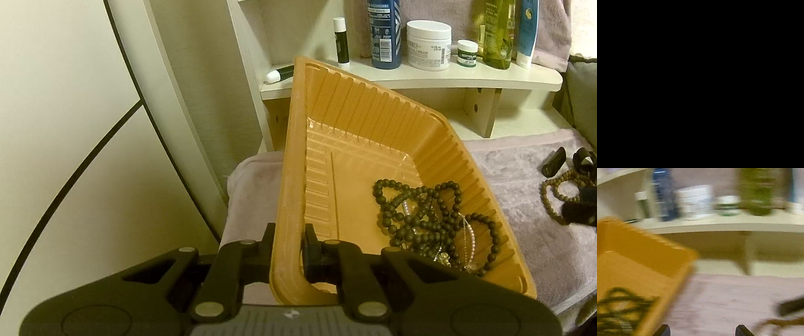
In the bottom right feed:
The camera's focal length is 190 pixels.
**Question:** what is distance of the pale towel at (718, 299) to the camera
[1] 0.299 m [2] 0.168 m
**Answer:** 1

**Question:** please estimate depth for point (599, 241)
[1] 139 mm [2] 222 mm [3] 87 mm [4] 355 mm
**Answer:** 4

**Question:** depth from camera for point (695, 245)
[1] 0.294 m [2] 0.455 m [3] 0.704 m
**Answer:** 2

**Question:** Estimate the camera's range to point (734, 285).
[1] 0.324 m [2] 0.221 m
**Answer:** 1

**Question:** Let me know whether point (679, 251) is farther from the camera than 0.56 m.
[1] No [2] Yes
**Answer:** 1

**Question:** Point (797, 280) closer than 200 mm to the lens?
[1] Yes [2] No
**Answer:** 2

